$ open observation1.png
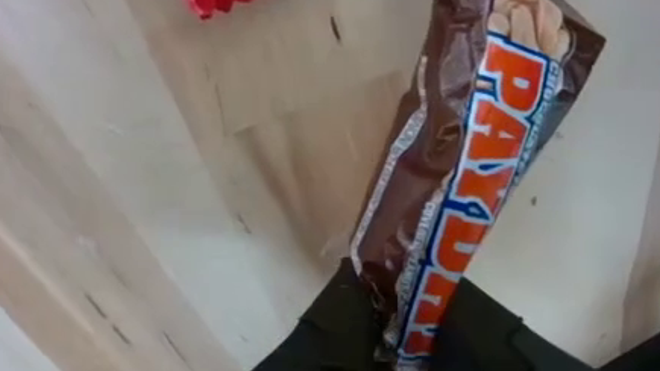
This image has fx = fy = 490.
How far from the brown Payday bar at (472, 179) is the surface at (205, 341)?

roughly 80 mm

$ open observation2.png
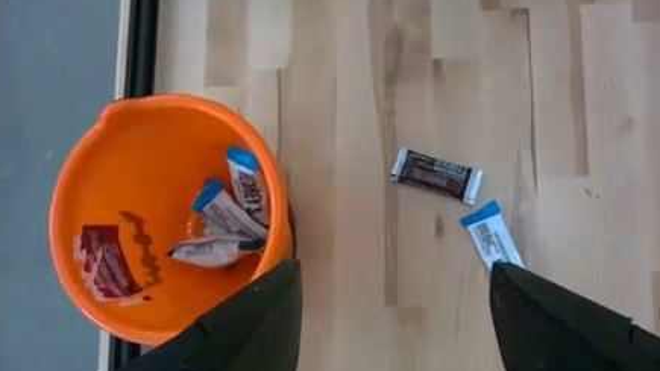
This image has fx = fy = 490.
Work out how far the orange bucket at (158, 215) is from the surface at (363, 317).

roughly 201 mm

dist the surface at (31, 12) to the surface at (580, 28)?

roughly 1692 mm

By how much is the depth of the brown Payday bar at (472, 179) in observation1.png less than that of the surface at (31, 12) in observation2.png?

1522 mm

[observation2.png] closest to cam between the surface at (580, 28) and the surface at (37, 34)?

the surface at (580, 28)

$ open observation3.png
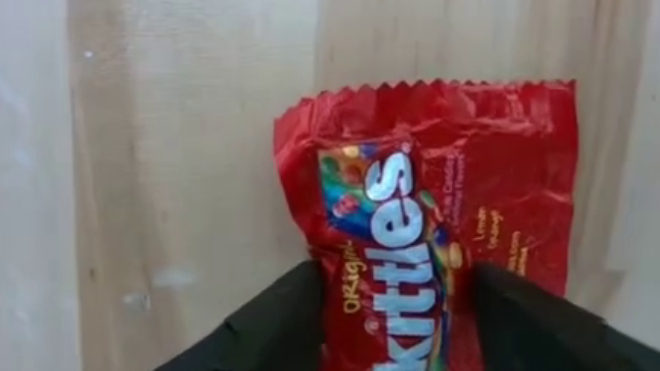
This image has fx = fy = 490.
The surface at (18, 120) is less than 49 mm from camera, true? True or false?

false

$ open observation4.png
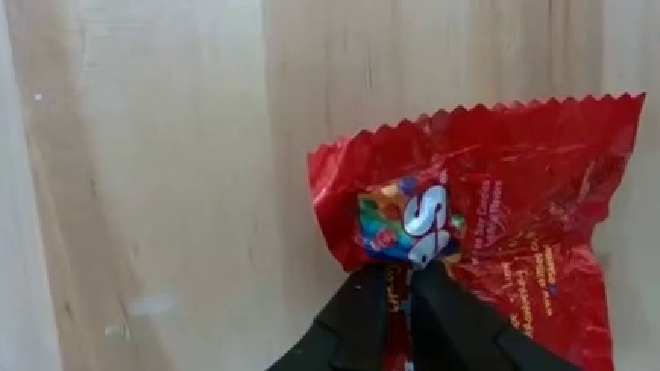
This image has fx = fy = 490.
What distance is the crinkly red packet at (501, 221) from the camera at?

roughly 100 mm

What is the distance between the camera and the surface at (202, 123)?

roughly 100 mm

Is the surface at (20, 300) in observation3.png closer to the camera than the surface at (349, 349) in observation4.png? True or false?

false

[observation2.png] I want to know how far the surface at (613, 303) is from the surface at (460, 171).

roughly 167 mm

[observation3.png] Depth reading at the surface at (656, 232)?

roughly 106 mm

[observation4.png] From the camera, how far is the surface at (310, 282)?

roughly 109 mm

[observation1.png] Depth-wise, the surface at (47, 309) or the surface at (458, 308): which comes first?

the surface at (458, 308)

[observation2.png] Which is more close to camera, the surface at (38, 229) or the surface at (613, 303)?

the surface at (613, 303)

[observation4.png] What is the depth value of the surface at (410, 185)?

roughly 94 mm

